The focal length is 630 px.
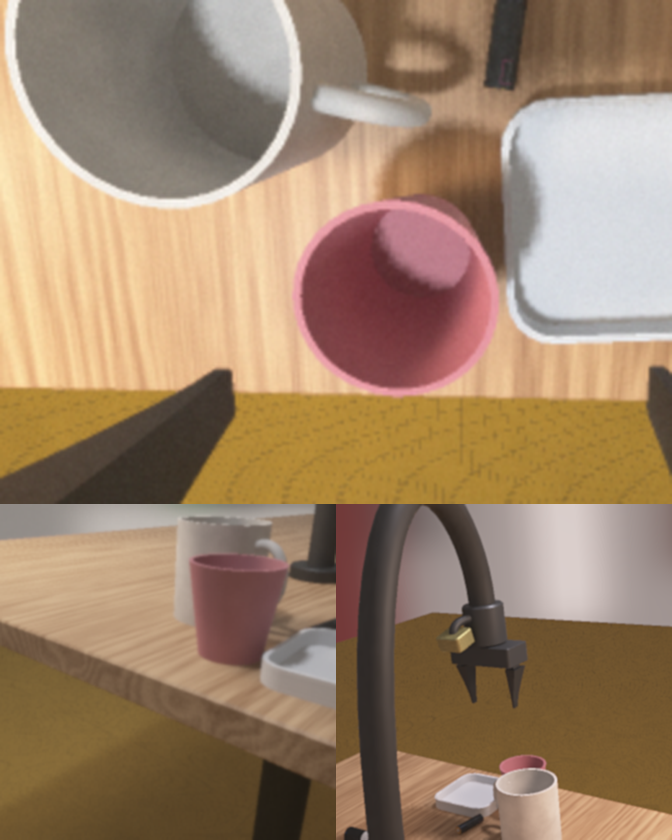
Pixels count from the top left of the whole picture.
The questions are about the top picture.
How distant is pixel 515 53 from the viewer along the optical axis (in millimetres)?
257

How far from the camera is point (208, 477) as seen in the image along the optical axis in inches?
56.29

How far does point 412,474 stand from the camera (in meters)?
1.310

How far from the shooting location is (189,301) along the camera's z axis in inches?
13.54

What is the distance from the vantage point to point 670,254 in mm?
269

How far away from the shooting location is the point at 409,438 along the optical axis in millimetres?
1289

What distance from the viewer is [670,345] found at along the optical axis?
284mm

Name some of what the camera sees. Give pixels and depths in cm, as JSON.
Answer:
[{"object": "tray", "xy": [629, 215], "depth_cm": 27.0}, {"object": "battery", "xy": [507, 26], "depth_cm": 25.3}, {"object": "mug", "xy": [182, 58], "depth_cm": 30.6}, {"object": "cup", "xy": [397, 295], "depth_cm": 30.6}]
